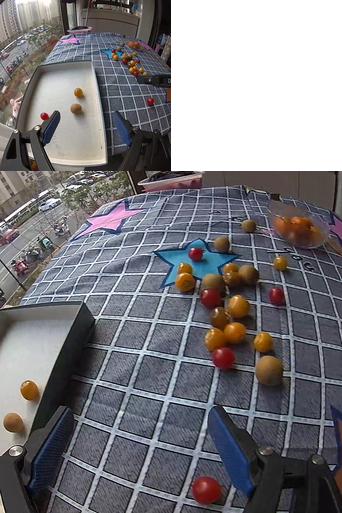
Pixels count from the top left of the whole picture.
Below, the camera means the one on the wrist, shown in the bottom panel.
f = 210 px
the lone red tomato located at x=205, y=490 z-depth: 120 millimetres.
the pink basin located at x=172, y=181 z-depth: 801 millimetres.
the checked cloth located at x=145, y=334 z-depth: 225 millimetres.
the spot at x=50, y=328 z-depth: 257 millimetres.
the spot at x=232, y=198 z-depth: 419 millimetres.
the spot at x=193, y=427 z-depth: 165 millimetres.
